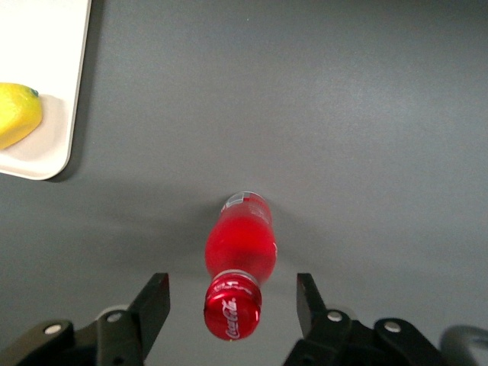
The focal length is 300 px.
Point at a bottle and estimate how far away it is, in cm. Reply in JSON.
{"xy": [241, 245], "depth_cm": 17.9}
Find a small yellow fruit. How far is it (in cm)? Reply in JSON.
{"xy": [20, 108], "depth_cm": 26.4}
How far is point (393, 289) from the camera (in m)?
0.33
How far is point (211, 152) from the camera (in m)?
0.31
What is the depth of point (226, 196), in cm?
31.3
